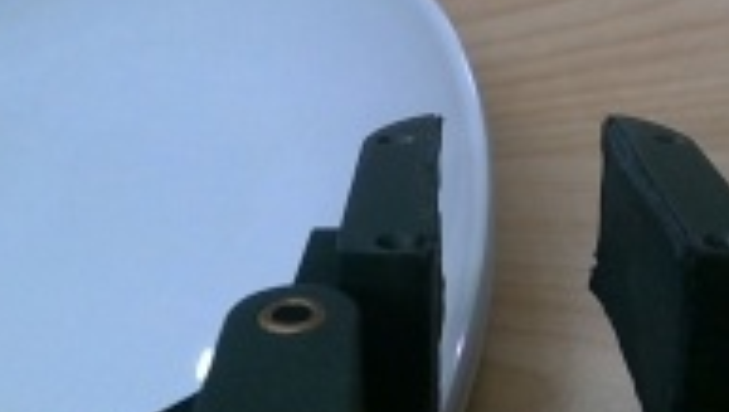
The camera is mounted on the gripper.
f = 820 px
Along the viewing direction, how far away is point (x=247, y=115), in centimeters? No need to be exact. 19 cm
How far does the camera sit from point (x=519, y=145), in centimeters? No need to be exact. 17 cm
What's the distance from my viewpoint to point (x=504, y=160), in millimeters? 168 mm
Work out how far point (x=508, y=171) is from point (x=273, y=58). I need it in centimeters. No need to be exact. 6 cm
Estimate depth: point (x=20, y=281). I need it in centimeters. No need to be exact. 20 cm
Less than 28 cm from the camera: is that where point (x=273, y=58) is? yes
